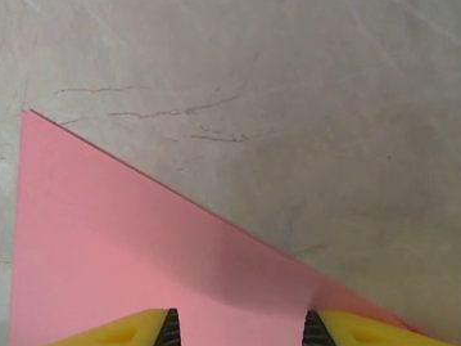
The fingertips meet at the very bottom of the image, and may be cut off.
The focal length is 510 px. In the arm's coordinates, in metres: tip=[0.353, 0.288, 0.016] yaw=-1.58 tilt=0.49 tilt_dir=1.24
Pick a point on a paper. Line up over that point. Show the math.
Paper: at (114, 245)
Spot straight below the gripper: (257, 317)
Error right in the picture ≈ -0.034 m
Error up in the picture ≈ 0.008 m
Picture right, in the arm's axes = (cos(yaw), sin(yaw)) = (cos(-1.58), sin(-1.58)) = (-0.009, -1.000)
Picture up, in the arm's axes = (-sin(yaw), cos(yaw)) = (1.000, -0.009)
Move = error right · picture right + error up · picture up = -0.034 · (-0.009, -1.000) + 0.008 · (1.000, -0.009) = (0.008, 0.034) m
New position = tip + move = (0.353, 0.288) + (0.008, 0.034) = (0.361, 0.322) m
Length of the move = √(0.008² + 0.034²) = 0.035 m
Already lined up (within 0.02 m)? 0.035 ≥ 0.02, so no
